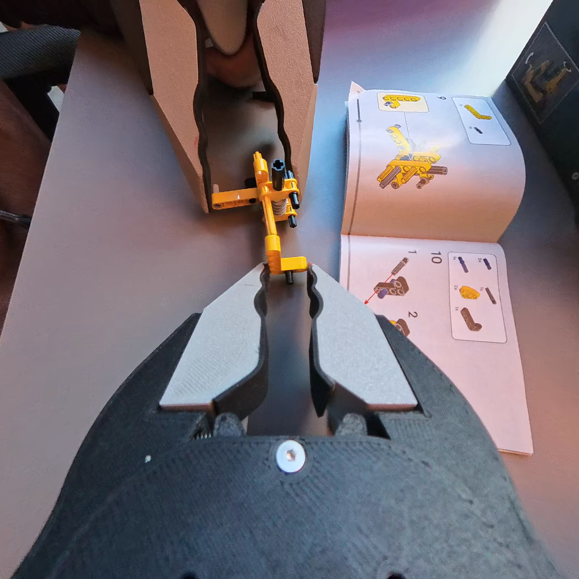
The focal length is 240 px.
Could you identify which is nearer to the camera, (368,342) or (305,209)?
(368,342)

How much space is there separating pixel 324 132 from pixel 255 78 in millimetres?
62

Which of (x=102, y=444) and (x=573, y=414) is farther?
(x=573, y=414)

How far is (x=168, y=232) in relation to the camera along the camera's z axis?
17.6cm

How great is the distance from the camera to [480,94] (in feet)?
0.647

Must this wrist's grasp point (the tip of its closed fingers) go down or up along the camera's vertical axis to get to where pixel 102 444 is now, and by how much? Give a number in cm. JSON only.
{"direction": "down", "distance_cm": 4.9}

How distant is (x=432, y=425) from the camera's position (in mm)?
59

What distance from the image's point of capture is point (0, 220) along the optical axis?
0.206 m

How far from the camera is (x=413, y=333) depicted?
14.5 cm

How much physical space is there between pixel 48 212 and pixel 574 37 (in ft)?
1.221

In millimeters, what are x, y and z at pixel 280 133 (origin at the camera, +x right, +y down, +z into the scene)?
(-6, -95, 148)

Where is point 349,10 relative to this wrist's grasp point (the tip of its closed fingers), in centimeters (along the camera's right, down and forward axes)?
(5.9, -25.7, 8.3)

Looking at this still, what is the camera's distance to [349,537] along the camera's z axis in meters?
0.040

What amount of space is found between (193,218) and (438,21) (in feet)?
0.951

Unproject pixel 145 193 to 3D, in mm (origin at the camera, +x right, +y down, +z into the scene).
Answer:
(-110, -73, 186)

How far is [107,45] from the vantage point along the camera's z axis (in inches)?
9.37

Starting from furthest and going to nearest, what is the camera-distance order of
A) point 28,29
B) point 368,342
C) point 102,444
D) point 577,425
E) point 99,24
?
point 28,29 → point 99,24 → point 577,425 → point 368,342 → point 102,444

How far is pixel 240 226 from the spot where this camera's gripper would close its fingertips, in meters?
0.051

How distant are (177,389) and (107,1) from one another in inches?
13.45

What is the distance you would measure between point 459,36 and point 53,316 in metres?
0.398

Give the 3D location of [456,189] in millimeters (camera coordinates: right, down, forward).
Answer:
(100, -59, 145)

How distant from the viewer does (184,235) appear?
0.174 metres

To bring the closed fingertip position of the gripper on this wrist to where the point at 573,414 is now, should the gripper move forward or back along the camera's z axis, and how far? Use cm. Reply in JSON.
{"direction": "back", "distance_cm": 2.3}

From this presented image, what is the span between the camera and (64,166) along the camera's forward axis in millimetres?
198

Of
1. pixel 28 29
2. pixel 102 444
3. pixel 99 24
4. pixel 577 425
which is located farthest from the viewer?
pixel 28 29

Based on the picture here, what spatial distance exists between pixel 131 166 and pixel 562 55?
0.309m

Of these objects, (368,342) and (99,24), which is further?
(99,24)
